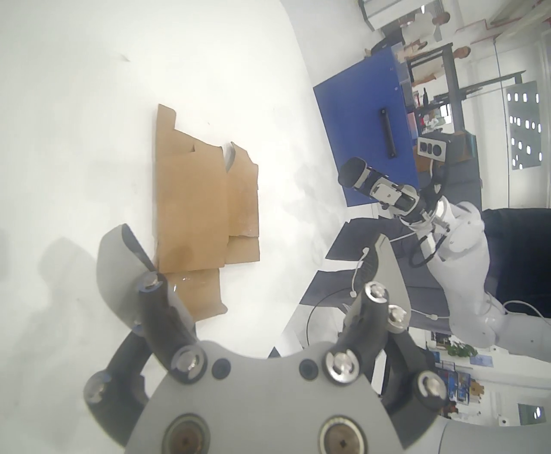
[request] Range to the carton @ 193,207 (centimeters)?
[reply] around 22.2 centimeters
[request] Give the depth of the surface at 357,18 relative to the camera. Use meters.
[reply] around 3.927 meters
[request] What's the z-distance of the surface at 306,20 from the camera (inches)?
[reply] around 84.9 inches
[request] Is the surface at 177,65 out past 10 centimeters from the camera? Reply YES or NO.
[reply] YES
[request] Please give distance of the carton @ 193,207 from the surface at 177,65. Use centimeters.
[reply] around 17.8 centimeters
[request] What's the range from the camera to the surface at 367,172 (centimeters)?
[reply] around 38.1 centimeters
